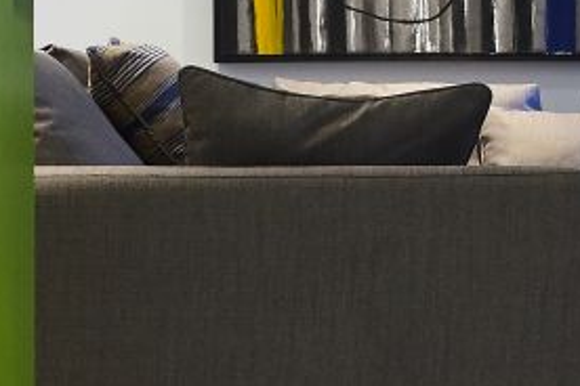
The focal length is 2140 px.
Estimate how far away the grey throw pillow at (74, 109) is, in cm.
359.8
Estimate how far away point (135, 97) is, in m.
4.957
